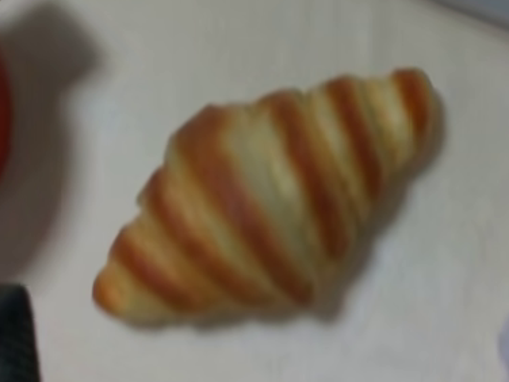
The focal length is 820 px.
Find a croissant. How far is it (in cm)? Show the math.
Pixel: (276, 199)
Opposite edges: (176, 131), (352, 253)
Size in the image = √((352 - 176)² + (253 - 131)²) = 214 px
True size ≈ 8.3 cm
Distance from the camera = focal length × true size / size in the image = 820 × 8.3 / 214 = 31.8 cm
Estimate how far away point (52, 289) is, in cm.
33.5
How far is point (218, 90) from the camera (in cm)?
35.8
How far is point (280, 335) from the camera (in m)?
0.327
